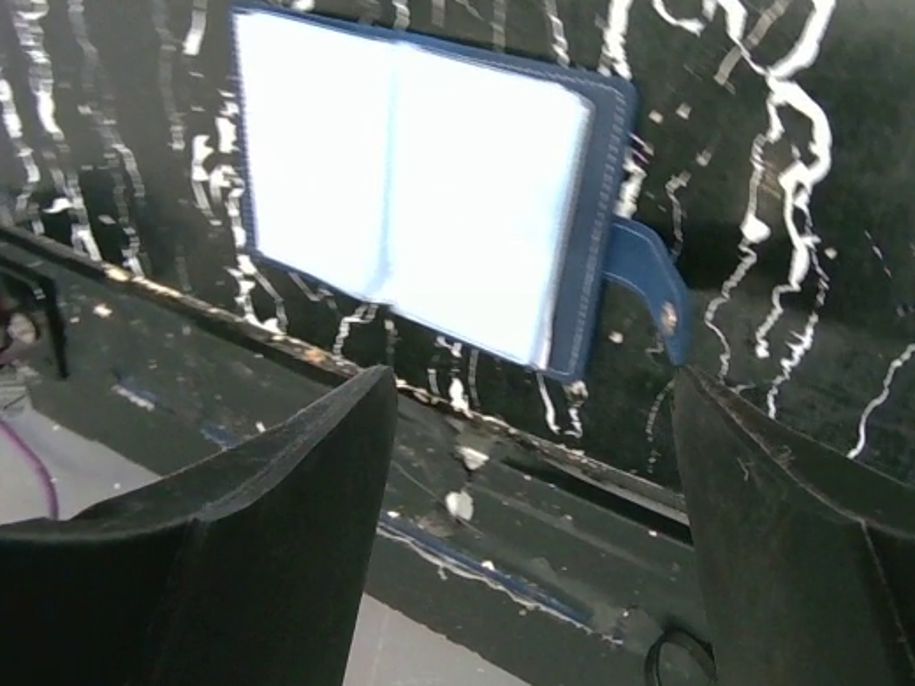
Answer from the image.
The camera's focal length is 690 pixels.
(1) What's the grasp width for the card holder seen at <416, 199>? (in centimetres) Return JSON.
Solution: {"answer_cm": 9.9}
